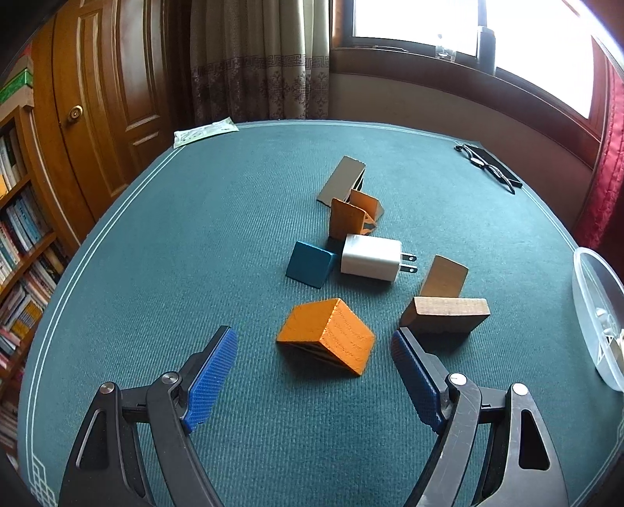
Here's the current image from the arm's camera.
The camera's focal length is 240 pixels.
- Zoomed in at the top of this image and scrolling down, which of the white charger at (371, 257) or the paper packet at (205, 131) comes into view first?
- The paper packet
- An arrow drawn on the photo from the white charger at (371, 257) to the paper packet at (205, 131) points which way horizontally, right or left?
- Left
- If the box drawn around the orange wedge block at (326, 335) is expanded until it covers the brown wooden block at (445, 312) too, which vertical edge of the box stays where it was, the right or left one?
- Left
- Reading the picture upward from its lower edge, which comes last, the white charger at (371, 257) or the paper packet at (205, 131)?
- The paper packet
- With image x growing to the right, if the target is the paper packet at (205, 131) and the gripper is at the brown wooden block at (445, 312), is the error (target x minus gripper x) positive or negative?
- Negative
